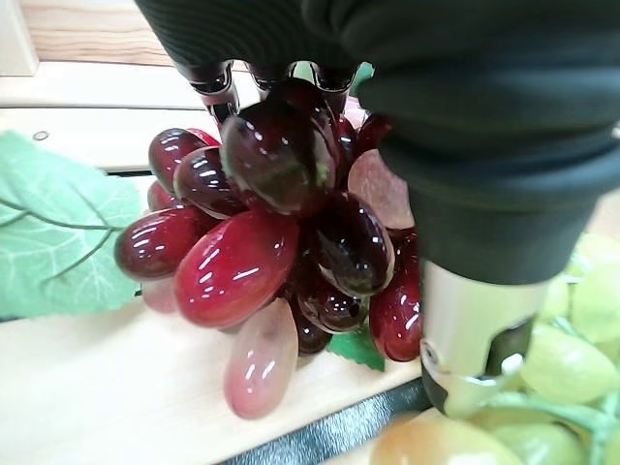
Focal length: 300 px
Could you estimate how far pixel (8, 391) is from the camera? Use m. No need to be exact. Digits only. 0.11
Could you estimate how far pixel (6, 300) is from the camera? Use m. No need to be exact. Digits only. 0.11
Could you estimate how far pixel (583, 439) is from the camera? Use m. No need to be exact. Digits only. 0.11
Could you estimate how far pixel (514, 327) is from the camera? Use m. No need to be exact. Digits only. 0.07
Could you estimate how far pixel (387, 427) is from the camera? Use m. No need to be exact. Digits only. 0.11
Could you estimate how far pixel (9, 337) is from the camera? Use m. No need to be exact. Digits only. 0.12
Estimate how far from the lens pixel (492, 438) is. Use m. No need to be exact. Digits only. 0.10
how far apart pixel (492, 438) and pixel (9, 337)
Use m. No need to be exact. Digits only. 0.18
